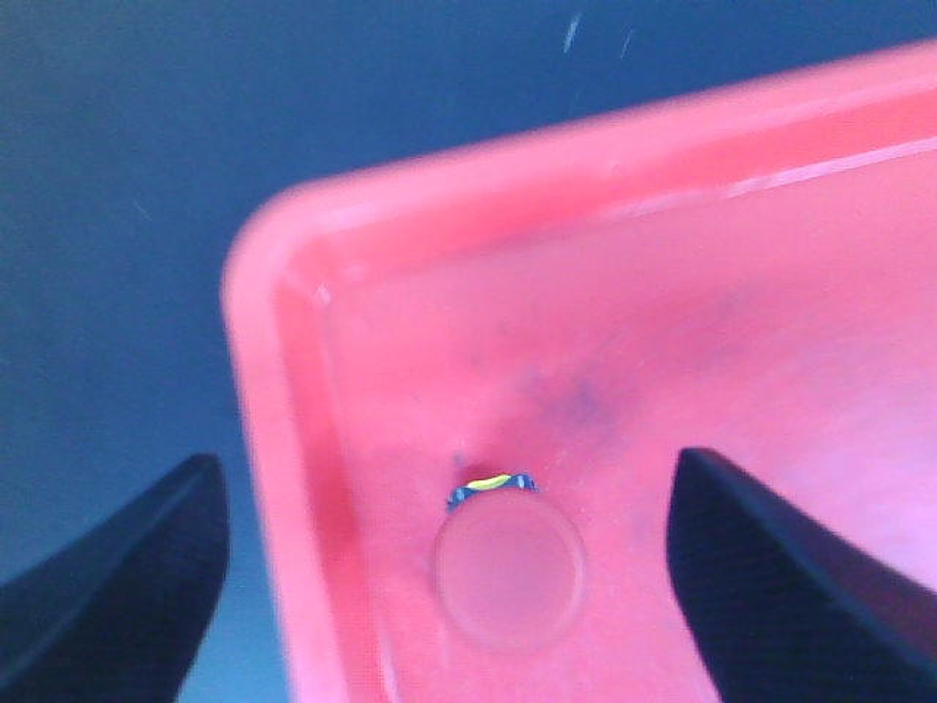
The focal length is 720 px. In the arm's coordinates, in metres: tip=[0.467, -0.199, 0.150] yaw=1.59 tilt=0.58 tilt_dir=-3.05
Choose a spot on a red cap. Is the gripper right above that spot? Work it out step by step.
Red cap: pixel (511, 573)
Spot straight below the gripper: (461, 488)
Offset right in the image ≈ 0.013 m
Offset up in the image ≈ -0.020 m
Image right, in the arm's axes = (cos(yaw), sin(yaw)) = (cos(1.59), sin(1.59)) = (-0.019, 1.000)
Image up, in the arm's axes = (-sin(yaw), cos(yaw)) = (-1.000, -0.019)
Move = offset right * image right + offset up * image up = 0.013 * (-0.019, 1.000) + (-0.020) * (-1.000, -0.019) = (0.020, 0.013) m
New position = tip + move = (0.467, -0.199) + (0.020, 0.013) = (0.487, -0.186) m
Length of the move = sqrt(0.020^2 + 0.013^2) = 0.024 m
Lined up (within 0.02 m)? 0.024 >= 0.02, so no
